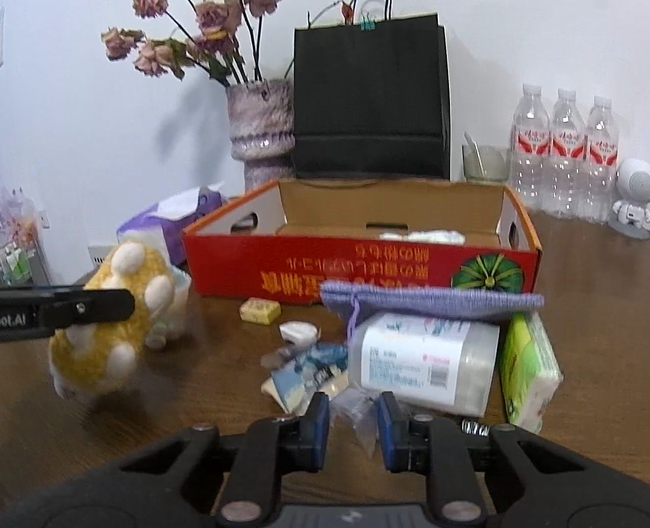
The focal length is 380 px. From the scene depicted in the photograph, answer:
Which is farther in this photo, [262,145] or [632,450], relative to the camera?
[262,145]

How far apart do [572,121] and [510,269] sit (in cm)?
41.8

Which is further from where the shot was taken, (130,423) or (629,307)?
(629,307)

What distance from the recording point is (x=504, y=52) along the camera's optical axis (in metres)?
0.517

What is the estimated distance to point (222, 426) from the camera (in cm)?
21.6

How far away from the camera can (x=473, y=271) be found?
27.2 cm

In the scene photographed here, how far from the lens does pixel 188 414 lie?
8.98 inches

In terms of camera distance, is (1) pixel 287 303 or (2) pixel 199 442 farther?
(1) pixel 287 303

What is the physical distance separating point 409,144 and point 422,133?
0.092 feet

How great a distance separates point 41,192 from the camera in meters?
1.256

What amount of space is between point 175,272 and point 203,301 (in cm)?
6.8

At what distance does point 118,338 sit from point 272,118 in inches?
21.13

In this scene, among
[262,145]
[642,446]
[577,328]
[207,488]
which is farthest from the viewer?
[262,145]

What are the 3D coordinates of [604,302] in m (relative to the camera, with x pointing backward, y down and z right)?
(-0.301, 0.029, 0.281)

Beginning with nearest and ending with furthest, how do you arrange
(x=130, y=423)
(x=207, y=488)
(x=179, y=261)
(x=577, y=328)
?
(x=207, y=488), (x=130, y=423), (x=577, y=328), (x=179, y=261)

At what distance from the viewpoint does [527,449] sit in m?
0.072

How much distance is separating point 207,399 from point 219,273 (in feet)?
0.475

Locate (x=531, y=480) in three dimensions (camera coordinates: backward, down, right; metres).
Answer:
(-0.054, 0.040, 0.039)

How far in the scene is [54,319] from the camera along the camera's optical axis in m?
0.137

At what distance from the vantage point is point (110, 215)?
1093 mm

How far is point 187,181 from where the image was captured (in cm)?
90.4

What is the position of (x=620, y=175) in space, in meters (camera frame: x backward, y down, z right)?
(-0.467, -0.168, 0.479)

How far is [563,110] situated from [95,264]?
1.487 m
